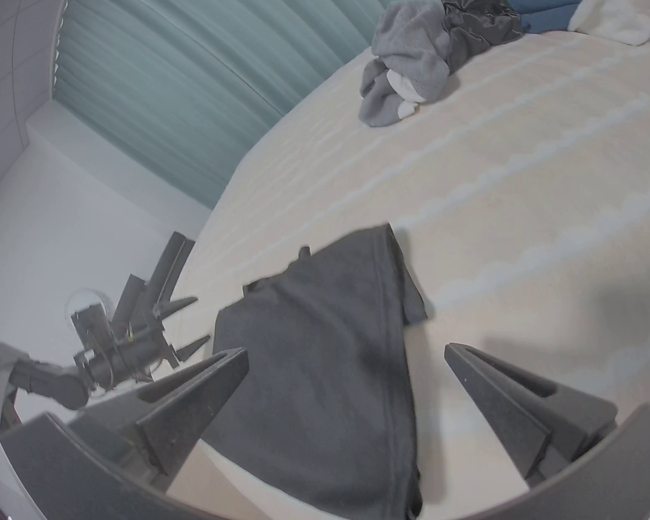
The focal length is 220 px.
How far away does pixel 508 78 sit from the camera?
0.148m

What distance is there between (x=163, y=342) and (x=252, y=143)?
1.793m

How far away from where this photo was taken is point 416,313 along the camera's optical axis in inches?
5.43

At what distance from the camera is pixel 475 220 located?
137mm

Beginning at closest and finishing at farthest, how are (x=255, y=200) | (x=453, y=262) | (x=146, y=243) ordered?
(x=453, y=262) → (x=255, y=200) → (x=146, y=243)

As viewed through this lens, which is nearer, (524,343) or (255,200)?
(524,343)

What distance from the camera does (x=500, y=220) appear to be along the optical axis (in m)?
0.123

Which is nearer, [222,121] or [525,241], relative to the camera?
[525,241]

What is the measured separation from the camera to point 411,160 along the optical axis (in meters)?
0.211

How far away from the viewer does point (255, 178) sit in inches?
28.00

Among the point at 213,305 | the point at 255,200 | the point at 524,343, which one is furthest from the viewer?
the point at 255,200

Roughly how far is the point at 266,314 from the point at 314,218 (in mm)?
143

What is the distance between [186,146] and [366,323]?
2.334 metres

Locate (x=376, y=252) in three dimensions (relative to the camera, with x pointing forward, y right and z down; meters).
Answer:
(0.173, 0.042, -0.006)

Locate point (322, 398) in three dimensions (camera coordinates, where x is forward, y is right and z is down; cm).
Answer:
(15.6, -0.3, 10.9)

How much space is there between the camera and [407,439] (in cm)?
10.3

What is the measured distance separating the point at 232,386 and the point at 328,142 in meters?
0.435

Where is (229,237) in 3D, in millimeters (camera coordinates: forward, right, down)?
(580, -267, -60)

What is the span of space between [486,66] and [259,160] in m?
0.861

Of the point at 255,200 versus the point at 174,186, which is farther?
the point at 174,186

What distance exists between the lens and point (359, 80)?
1.623ft

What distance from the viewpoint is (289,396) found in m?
0.178

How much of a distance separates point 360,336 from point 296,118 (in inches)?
36.63
